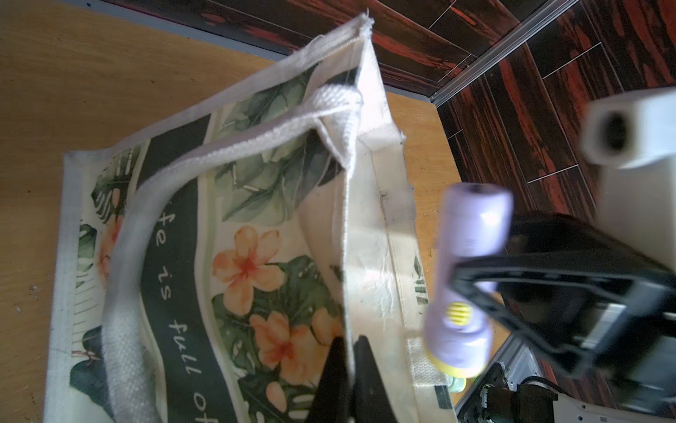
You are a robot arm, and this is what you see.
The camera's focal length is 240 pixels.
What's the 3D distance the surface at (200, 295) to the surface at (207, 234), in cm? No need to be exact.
3 cm
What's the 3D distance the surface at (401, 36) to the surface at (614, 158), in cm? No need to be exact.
54 cm
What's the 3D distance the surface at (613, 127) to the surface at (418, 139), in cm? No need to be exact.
59 cm
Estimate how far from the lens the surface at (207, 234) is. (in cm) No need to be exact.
13 cm
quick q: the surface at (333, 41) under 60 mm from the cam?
no
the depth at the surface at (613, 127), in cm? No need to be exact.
13 cm
